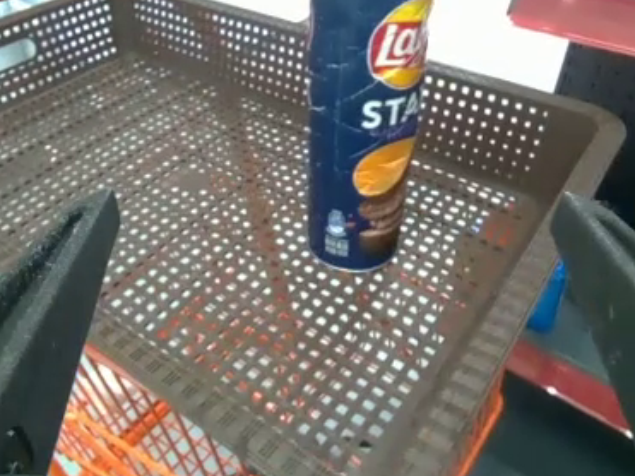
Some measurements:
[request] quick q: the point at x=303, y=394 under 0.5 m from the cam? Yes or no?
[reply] Yes
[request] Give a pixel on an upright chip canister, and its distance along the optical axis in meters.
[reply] x=373, y=115, 0.298 m
